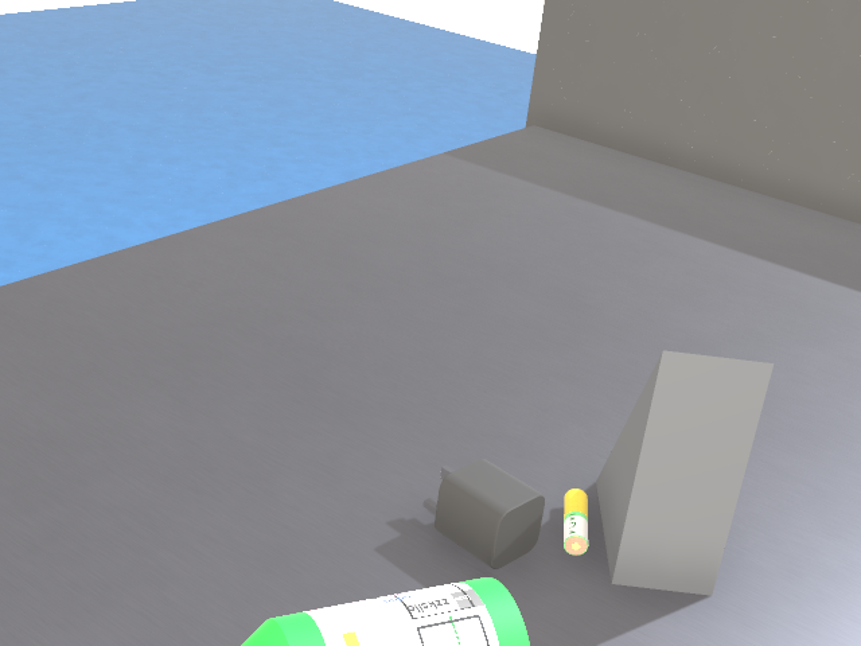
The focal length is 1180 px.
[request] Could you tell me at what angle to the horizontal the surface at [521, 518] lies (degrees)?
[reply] 90
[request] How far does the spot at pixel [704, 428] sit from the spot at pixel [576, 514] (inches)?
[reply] 4.5
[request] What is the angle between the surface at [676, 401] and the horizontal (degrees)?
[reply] 90
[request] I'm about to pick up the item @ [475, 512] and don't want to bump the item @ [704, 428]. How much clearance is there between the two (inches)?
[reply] 1.6
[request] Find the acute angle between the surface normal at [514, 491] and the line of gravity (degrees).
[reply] 0
